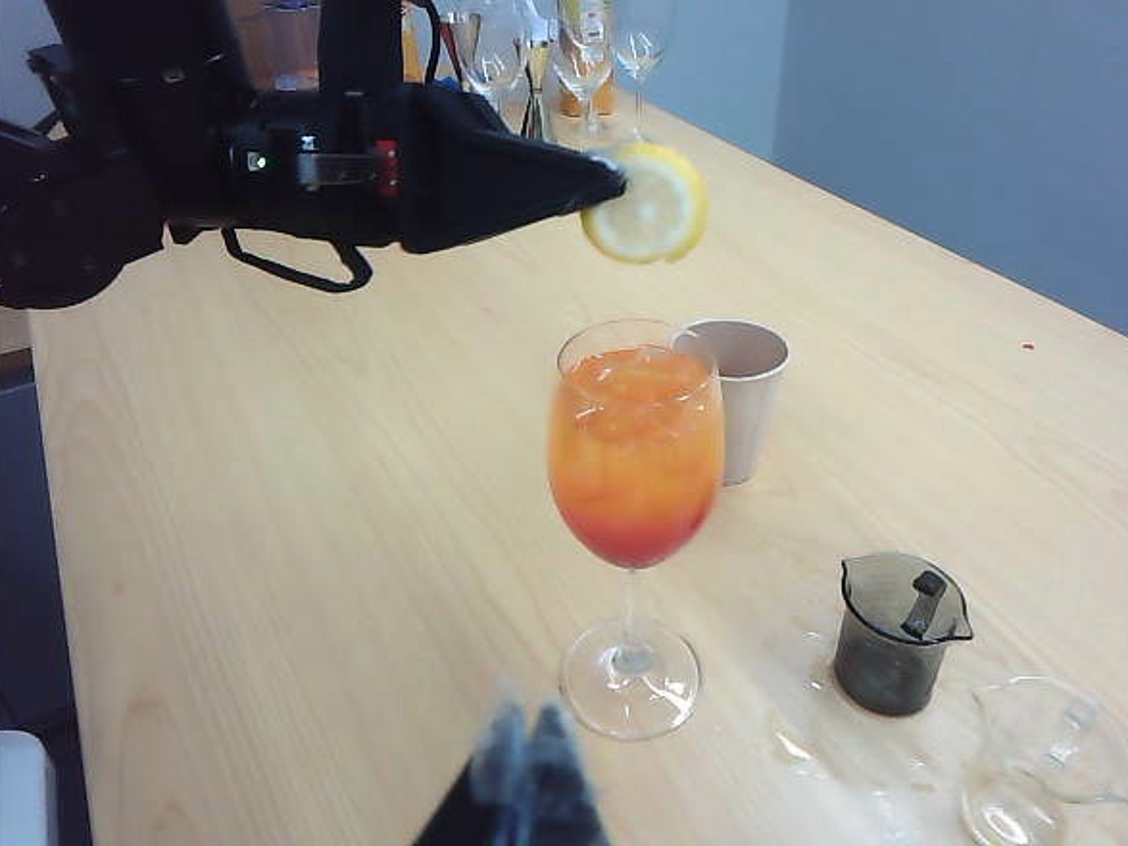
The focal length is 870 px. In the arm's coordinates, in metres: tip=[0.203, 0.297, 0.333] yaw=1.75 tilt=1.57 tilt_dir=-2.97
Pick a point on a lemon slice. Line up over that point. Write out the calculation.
Lemon slice: at (656, 222)
Where the gripper would land: below the image
Error right in the image ≈ 0.022 m
Error up in the image ≈ 0.253 m
Image right, in the arm's axes = (cos(yaw), sin(yaw)) = (cos(1.75), sin(1.75)) = (-0.178, 0.984)
Image up, in the arm's axes = (-sin(yaw), cos(yaw)) = (-0.984, -0.178)
Move = error right × image right + error up × image up = 0.022 × (-0.178, 0.984) + 0.253 × (-0.984, -0.178) = (-0.253, -0.023) m
New position = tip + move = (0.203, 0.297) + (-0.253, -0.023) = (-0.050, 0.274) m
Distance to move = √((-0.253)² + (-0.023)²) = 0.254 m
Already lined up (within 0.02 m)? 0.254 ≥ 0.02, so no
